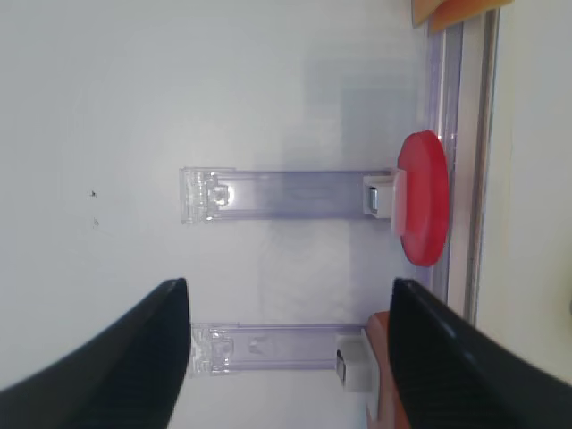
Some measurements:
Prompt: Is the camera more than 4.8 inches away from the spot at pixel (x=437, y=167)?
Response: yes

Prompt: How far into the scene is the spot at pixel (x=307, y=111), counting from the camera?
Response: The depth is 11.7 inches.

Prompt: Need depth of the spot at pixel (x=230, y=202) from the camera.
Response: Close to 12.1 inches.

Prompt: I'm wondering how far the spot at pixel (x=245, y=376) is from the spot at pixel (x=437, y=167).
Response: Best guess: 8.3 inches.

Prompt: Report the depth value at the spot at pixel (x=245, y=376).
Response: It's about 12.9 inches away.

